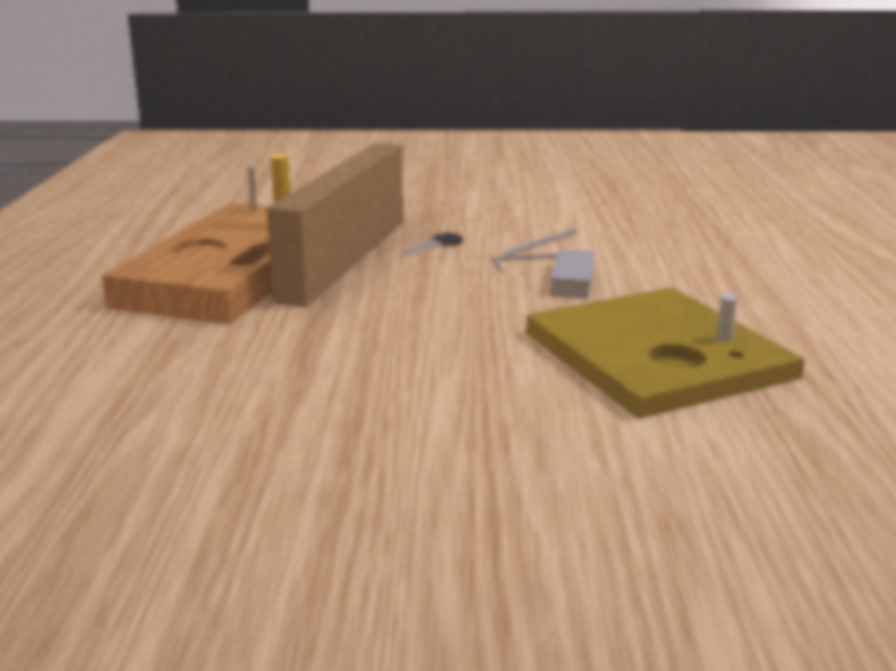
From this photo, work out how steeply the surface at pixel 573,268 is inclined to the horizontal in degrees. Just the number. 1
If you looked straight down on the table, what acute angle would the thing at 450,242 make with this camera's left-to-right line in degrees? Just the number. 43
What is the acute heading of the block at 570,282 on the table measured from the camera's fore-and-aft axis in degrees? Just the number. 11
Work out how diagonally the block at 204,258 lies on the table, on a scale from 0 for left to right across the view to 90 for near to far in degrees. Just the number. 74
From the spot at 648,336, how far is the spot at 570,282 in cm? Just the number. 8.6
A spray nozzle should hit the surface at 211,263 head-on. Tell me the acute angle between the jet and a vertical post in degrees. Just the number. 5
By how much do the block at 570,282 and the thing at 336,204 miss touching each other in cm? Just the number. 12.7
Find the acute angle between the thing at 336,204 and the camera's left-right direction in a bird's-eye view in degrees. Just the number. 73
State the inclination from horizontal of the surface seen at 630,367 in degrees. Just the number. 0
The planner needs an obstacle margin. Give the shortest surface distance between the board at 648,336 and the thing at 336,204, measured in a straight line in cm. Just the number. 13.0
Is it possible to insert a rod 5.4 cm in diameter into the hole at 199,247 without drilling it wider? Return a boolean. false
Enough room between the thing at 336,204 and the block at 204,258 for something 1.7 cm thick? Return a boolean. false
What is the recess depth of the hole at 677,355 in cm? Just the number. 0.8
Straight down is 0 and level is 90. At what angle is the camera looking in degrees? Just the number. 65
